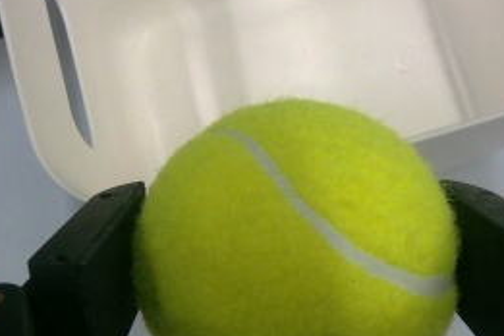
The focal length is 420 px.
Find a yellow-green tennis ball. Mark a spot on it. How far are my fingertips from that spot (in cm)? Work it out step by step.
Where the fingertips would meet: pixel (293, 242), depth ≈ 11.2 cm
Yellow-green tennis ball: pixel (296, 232), depth ≈ 7.3 cm
Forward = object depth - fingertip depth = 7.3 - 11.2 = -3.9 cm
Right of the fingertips ≈ -0.3 cm
Down from the fingertips ≈ -0.4 cm
Distance = sqrt(forward^2 + right^2 + down^2) = sqrt((-3.9)^2 + (-0.3)^2 + (-0.4)^2) = 3.9 cm
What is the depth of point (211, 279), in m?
0.075
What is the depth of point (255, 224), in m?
0.074
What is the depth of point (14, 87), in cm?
30.9
